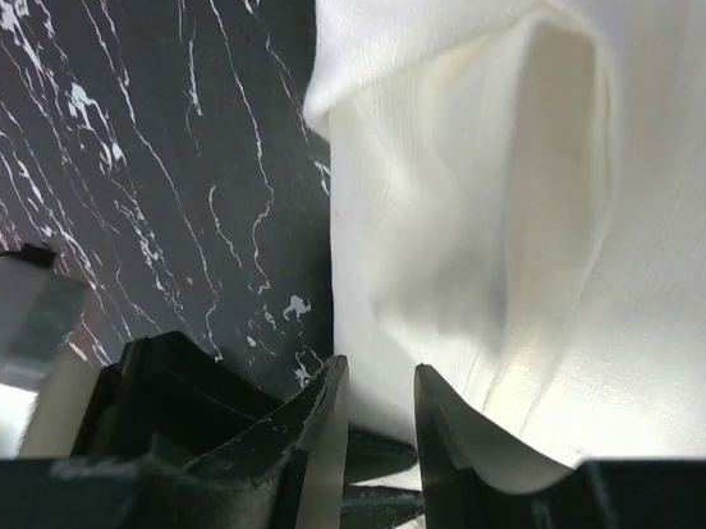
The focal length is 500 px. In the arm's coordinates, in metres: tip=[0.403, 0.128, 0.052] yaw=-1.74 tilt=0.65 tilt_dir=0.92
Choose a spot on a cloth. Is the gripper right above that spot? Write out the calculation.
Cloth: at (560, 166)
Where the gripper would land: (440, 310)
Error right in the picture ≈ 0.032 m
Error up in the picture ≈ 0.056 m
Picture right, in the arm's axes = (cos(yaw), sin(yaw)) = (cos(-1.74), sin(-1.74)) = (-0.168, -0.986)
Picture up, in the arm's axes = (-sin(yaw), cos(yaw)) = (0.986, -0.168)
Move = error right × picture right + error up × picture up = 0.032 × (-0.168, -0.986) + 0.056 × (0.986, -0.168) = (0.050, -0.041) m
New position = tip + move = (0.403, 0.128) + (0.050, -0.041) = (0.453, 0.087) m
Distance to move = √(0.050² + (-0.041)²) = 0.065 m
Lined up (within 0.02 m)? 0.065 ≥ 0.02, so no
